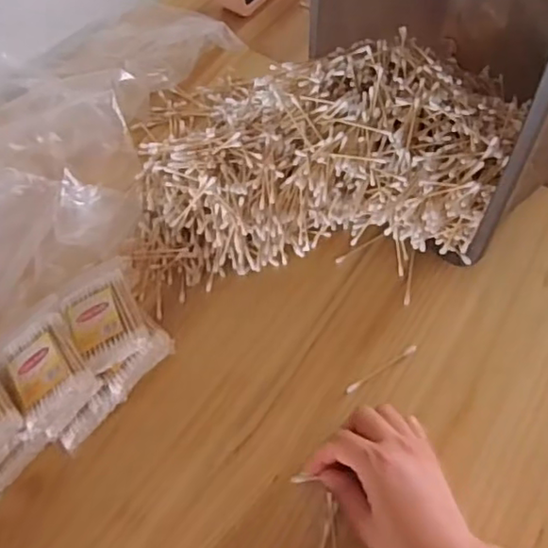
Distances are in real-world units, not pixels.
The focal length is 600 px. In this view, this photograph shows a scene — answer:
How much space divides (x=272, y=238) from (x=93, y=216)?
17.5 centimetres

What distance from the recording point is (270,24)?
794 millimetres

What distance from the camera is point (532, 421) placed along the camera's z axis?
514 millimetres

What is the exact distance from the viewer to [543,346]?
0.538 metres

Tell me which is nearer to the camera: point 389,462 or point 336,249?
point 389,462

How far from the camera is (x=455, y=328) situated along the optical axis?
55.7cm

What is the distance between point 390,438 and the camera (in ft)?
1.573

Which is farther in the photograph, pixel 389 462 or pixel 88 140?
pixel 88 140

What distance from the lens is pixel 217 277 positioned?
2.031 feet

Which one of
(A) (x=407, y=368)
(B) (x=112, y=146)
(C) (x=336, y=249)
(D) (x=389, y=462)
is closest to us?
(D) (x=389, y=462)

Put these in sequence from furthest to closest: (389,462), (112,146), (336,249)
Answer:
(112,146)
(336,249)
(389,462)

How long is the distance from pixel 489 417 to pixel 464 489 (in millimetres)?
60

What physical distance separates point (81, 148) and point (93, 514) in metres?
0.349

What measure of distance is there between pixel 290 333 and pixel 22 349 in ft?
0.730

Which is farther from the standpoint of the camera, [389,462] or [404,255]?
[404,255]

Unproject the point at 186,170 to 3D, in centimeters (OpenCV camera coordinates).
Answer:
(-8.4, -10.5, 59.6)

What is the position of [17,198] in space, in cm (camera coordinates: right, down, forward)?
(-25.7, -8.3, 64.7)

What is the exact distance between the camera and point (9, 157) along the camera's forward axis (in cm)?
67.9

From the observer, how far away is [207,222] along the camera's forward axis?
0.587 m

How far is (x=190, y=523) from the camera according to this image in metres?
0.536

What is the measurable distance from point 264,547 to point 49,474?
0.616ft

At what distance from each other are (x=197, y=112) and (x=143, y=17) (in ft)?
0.712

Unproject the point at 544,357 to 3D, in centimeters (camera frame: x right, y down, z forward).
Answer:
(24.1, 7.2, 53.4)
